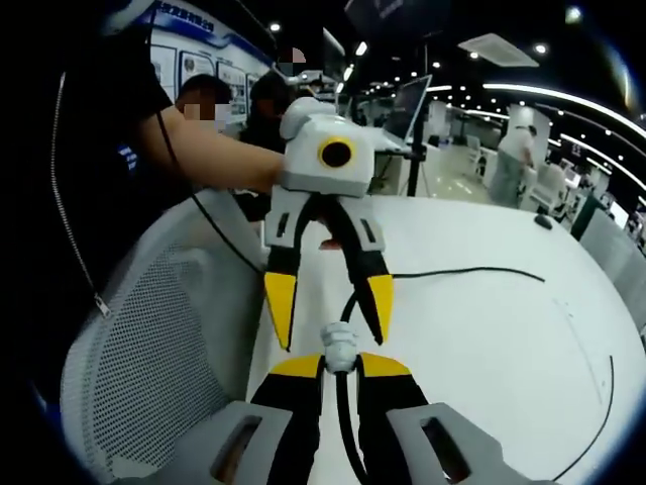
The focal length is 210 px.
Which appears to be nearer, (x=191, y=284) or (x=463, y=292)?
(x=191, y=284)

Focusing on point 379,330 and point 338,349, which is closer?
point 338,349

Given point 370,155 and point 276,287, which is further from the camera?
point 370,155

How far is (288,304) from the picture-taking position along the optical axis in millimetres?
136

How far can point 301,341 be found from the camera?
0.803ft

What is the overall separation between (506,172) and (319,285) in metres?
3.522

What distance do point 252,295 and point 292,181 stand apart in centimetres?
19.6

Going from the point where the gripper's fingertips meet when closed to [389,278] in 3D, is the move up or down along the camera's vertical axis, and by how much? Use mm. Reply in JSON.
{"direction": "up", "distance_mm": 40}

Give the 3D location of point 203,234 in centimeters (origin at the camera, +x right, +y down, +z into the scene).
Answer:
(-17.3, -2.0, 25.0)

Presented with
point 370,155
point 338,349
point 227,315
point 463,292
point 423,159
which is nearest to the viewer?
point 338,349

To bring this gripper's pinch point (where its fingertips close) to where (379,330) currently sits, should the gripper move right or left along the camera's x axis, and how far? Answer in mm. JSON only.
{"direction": "right", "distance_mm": 30}

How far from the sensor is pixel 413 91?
1.654ft

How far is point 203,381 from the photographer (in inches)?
6.65

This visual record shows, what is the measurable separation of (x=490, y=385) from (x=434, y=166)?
2039 millimetres

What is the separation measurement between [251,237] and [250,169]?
5.01 inches

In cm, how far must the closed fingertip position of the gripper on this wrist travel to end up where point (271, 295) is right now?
5.6

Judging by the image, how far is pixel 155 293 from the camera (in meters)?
0.170

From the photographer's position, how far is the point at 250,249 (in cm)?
32.6

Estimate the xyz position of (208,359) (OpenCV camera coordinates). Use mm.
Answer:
(-140, 124, 190)

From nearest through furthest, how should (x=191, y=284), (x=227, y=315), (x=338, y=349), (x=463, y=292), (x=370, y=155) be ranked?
(x=338, y=349) < (x=370, y=155) < (x=191, y=284) < (x=227, y=315) < (x=463, y=292)

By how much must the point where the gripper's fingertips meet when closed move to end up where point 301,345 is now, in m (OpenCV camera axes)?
(-0.041, 0.054, 0.115)

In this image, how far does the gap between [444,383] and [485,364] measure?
0.070 meters

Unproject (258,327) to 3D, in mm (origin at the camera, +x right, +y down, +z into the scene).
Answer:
(-96, 102, 257)

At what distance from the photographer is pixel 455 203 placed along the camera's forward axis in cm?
61.3

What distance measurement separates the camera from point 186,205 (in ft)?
0.783

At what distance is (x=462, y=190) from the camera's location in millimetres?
2949
